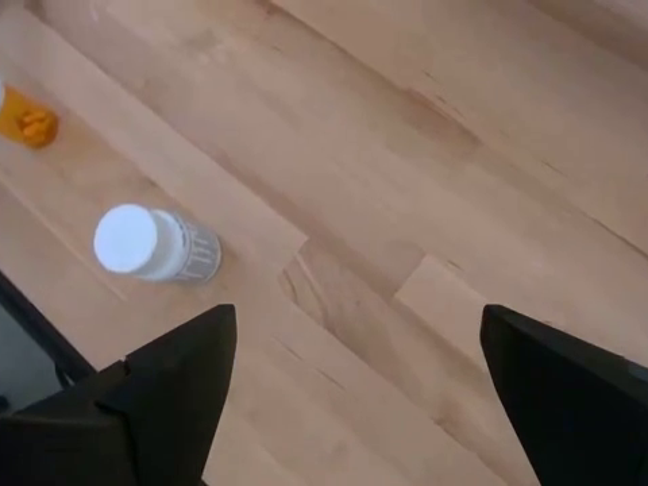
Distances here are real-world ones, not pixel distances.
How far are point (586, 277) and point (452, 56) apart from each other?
19.4 centimetres

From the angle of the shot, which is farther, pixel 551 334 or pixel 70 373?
pixel 70 373

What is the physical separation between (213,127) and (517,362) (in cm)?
33.5

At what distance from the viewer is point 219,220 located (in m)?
0.359

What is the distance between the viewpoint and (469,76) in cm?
34.1

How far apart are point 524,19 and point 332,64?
0.152 m

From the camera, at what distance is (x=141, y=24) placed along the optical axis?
0.398m

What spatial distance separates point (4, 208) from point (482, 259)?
1.368 feet

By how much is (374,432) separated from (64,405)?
0.952ft

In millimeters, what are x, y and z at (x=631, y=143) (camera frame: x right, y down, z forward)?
(221, -71, 315)

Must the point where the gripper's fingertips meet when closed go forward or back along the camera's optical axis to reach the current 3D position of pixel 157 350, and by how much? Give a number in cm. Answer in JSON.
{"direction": "back", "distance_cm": 3.2}

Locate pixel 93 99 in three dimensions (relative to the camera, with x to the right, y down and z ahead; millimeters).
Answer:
(-209, -131, 396)

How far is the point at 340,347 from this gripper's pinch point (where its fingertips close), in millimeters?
226

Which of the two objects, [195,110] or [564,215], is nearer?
[564,215]

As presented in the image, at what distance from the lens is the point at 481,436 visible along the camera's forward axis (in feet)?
0.997

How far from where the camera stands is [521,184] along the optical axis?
0.323 meters

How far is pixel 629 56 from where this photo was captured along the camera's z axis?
322mm

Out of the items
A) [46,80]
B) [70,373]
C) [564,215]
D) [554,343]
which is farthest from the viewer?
[46,80]

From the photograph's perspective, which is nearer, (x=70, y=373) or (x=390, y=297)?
(x=390, y=297)

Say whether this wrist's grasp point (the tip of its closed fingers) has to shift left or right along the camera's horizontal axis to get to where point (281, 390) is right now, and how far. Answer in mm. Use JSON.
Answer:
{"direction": "left", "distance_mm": 42}

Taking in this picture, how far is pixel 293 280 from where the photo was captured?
34.1 centimetres

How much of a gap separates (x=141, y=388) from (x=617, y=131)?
0.364m

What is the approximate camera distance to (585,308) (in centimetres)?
30.5

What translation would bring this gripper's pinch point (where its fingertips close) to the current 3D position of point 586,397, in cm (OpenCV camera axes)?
(3.3, 0.6, -3.9)

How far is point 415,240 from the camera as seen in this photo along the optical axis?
0.330 meters

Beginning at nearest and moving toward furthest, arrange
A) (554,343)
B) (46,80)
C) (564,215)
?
(554,343) < (564,215) < (46,80)

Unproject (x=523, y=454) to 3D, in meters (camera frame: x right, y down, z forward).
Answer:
(0.137, 0.145, 0.298)
